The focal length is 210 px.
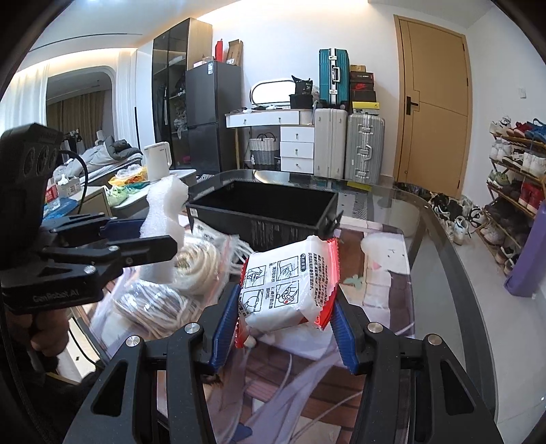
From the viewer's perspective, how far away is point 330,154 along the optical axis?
183.3 centimetres

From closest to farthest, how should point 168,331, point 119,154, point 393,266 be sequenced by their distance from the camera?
point 168,331, point 393,266, point 119,154

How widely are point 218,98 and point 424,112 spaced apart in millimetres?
2287

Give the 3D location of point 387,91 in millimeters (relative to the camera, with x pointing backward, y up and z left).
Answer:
(-1647, 1569, -1120)

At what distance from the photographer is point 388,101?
170.8 centimetres

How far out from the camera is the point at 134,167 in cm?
108.6

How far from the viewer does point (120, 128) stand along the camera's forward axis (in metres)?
2.357

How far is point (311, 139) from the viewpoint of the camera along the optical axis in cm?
183.7

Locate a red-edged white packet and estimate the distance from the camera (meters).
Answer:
(287, 283), 0.104 meters

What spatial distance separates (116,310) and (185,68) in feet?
9.790

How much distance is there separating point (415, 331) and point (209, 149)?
2.550 meters

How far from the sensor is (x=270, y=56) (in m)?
1.805

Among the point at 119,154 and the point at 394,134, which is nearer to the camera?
the point at 119,154

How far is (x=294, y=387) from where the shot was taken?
13.1 centimetres

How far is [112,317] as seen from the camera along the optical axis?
0.168 m

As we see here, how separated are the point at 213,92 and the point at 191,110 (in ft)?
1.396

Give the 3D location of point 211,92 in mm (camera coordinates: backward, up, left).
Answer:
(-1838, 1607, 803)

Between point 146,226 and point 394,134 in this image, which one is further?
point 394,134
